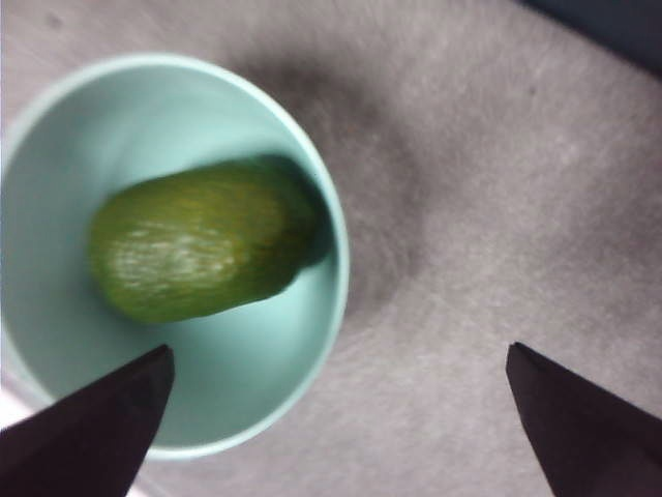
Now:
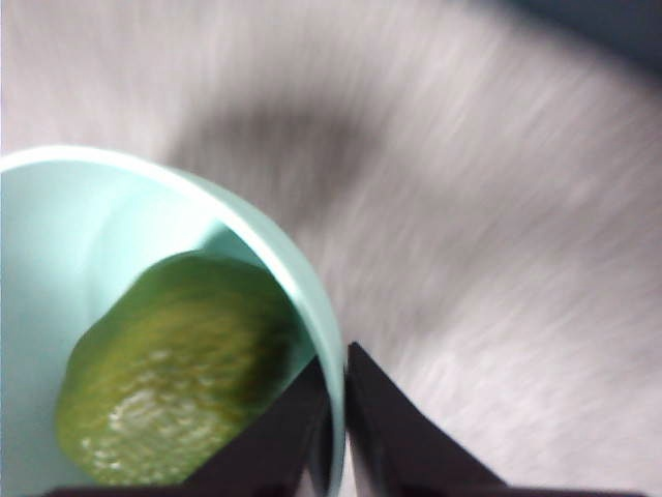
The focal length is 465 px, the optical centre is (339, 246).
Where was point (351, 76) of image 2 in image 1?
[370, 42]
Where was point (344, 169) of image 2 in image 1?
[356, 125]
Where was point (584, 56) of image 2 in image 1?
[574, 41]
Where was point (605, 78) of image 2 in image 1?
[590, 62]
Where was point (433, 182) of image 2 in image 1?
[434, 143]
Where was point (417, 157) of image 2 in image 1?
[421, 119]
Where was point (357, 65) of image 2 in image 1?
[376, 33]
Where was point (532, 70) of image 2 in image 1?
[528, 50]
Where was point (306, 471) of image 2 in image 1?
on the gripper
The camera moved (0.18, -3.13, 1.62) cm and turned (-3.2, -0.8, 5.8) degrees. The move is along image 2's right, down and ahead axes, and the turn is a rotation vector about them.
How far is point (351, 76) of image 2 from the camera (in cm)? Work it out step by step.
In image 1: (370, 42)
Lens distortion: small
Without the rotation = (370, 42) rotated by (3.2, 0.8, -5.8) degrees = (355, 8)
Shift in y = 8 - 76 = -68 px
Pixels from centre = 8 - 246 = -238 px
Depth = (focal length * move down - pixels from centre * move ahead) / shift = (465 * (-3.13) - (-238) * 1.62) / (-68) = (-1455.45 - (-385.56)) / (-68) = -1069.89 / (-68) = 15.7 cm
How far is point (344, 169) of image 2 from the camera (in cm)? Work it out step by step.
In image 1: (356, 125)
Lens distortion: small
Without the rotation = (356, 125) rotated by (3.2, 0.8, -5.8) degrees = (349, 95)
Shift in y = 95 - 169 = -74 px
Pixels from centre = 95 - 246 = -151 px
Depth = (focal length * move down - pixels from centre * move ahead) / shift = (465 * (-3.13) - (-151) * 1.62) / (-74) = (-1455.45 - (-244.62)) / (-74) = -1210.83 / (-74) = 16.4 cm
